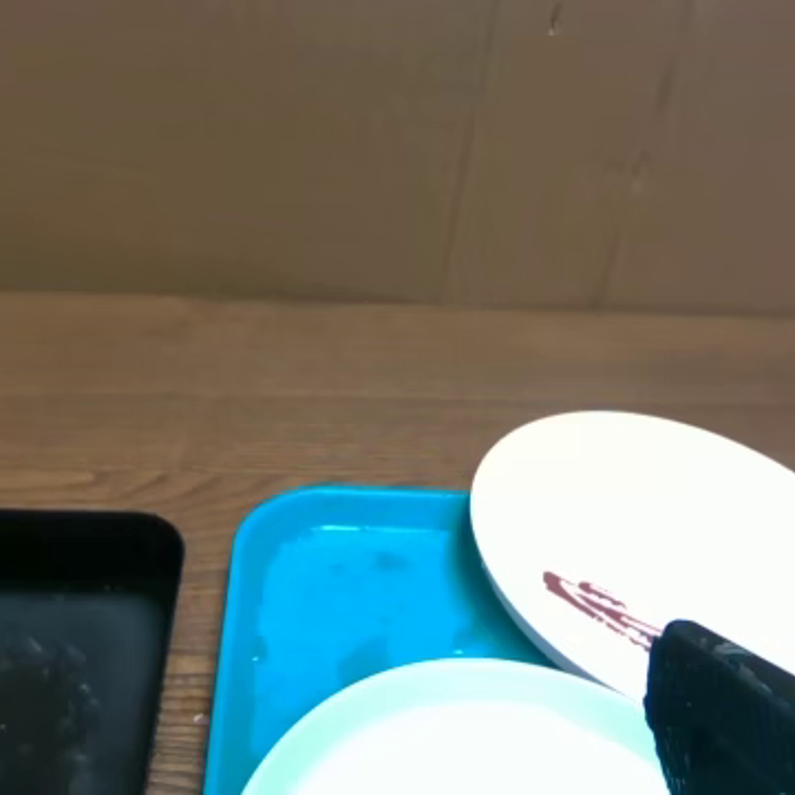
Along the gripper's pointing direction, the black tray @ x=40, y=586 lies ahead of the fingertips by 175 mm.
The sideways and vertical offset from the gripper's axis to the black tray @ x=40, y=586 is 114 mm to the left and 140 mm down.
